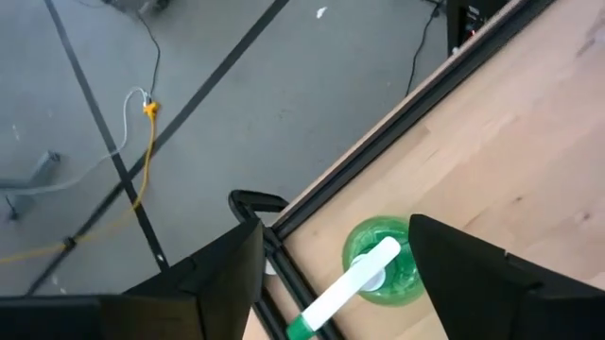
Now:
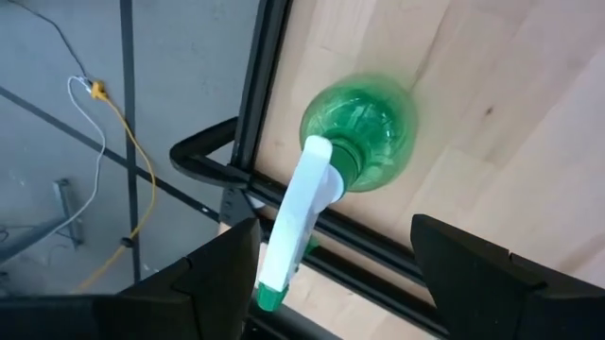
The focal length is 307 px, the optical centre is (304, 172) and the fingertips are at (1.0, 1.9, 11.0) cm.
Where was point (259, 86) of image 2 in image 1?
[327, 191]
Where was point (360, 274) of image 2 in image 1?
out of view
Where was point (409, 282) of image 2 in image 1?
out of view
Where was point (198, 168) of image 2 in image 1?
[247, 218]
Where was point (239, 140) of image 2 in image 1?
[289, 215]
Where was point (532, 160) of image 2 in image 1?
out of view
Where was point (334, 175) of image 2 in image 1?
[381, 275]
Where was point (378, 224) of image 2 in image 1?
out of view
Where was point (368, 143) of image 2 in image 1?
[402, 268]
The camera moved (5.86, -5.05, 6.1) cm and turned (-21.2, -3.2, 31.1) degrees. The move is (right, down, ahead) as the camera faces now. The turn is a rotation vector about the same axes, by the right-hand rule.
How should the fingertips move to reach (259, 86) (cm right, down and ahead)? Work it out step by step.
In image 1: (327, 191)
Lens distortion: small
Without the rotation = (327, 191) rotated by (21.2, 3.2, -31.1) degrees = (321, 59)
Shift in x = 321 - 259 = 62 px
Pixels from centre = 321 - 304 = 17 px
Depth = (focal length * move right - pixels from centre * move ahead) / shift = (307 * 5.86 - 17 * 6.1) / 62 = (1799.02 - 103.7) / 62 = 1695.32 / 62 = 27.3 cm
Right of the camera = (x - centre x) * depth / focal length = (259 - 304) * 27.3 / 307 = -4.0 cm
Down from the camera = (y - centre y) * depth / focal length = (86 - 172) * 27.3 / 307 = -7.6 cm
Offset = (right, down, depth) - fingertips = (-4.0, -7.6, 27.3) - (1.0, 1.9, 11.0) = (-5.0, -9.5, 16.3) cm
Between the fingers? no
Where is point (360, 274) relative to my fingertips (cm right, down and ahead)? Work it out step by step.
In image 1: out of view, so can't triangulate
Depth ~ 32.1 cm
Right of the camera = (x - centre x) * depth / focal length = (360 - 304) * 32.1 / 307 = 5.9 cm
Down from the camera = (y - centre y) * depth / focal length = (274 - 172) * 32.1 / 307 = 10.7 cm
Offset = (right, down, depth) - fingertips = (5.9, 10.7, 32.1) - (1.0, 1.9, 11.0) = (4.9, 8.8, 21.1) cm
Between the fingers? no
